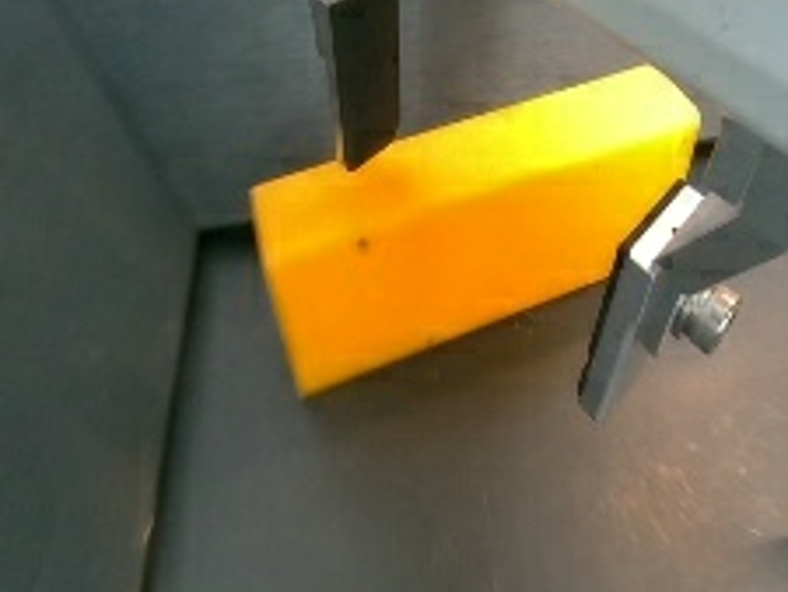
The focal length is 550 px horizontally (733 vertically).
Estimate the actual length of the block. Use a full sentence.
The real-world length of the block comes to approximately 150mm.
Please report the distance between the lens and the block. Use a full sentence.
Looking through the camera, the block is about 176mm away.
